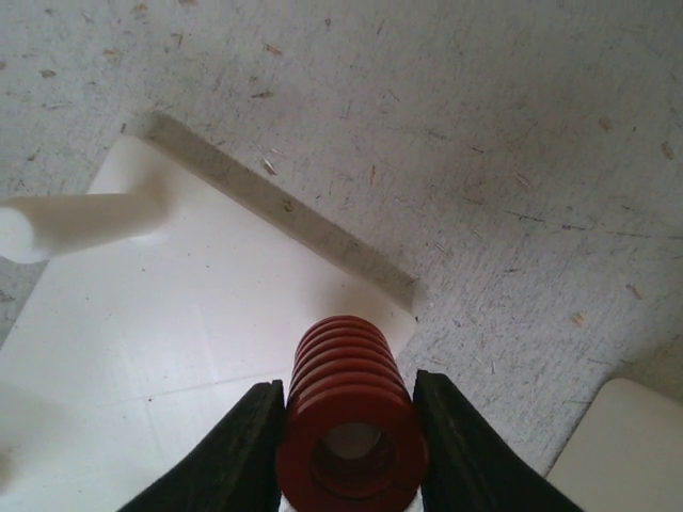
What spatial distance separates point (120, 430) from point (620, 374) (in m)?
0.20

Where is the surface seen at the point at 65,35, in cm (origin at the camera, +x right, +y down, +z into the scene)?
(-9.2, -7.4, 13.8)

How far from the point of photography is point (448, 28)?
14.1cm

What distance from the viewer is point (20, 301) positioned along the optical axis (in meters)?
0.15

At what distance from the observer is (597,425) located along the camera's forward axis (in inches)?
6.15

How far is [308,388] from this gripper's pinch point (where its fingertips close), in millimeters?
12

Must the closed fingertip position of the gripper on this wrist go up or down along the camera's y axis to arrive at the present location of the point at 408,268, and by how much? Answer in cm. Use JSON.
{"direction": "up", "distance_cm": 2.8}

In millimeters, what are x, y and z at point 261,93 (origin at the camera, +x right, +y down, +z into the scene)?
(-27, -56, 143)

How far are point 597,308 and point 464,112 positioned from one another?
0.09 metres

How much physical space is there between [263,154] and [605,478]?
16.5cm

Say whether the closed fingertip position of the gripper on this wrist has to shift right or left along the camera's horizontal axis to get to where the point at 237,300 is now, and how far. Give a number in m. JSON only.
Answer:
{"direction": "left", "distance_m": 0.038}

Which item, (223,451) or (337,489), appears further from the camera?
(337,489)

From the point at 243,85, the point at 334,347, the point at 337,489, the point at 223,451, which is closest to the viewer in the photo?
the point at 223,451

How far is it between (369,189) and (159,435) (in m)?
0.12

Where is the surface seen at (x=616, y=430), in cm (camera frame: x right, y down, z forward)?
(10.0, 6.4, 14.8)

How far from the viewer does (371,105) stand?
0.14 meters

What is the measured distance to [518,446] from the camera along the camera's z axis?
0.552 feet

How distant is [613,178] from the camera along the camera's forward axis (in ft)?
0.50

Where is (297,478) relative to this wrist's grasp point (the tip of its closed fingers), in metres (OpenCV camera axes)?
(-0.009, 0.012, -0.013)

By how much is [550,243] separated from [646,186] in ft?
0.13

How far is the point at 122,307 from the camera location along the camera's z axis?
0.15 metres

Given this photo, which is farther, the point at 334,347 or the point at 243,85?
the point at 243,85

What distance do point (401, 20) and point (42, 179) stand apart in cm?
13.8

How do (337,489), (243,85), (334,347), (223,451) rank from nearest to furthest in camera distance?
(223,451) → (337,489) → (334,347) → (243,85)

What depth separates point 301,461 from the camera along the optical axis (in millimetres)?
83

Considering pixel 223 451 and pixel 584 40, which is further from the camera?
pixel 584 40

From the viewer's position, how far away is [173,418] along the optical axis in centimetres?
15.8
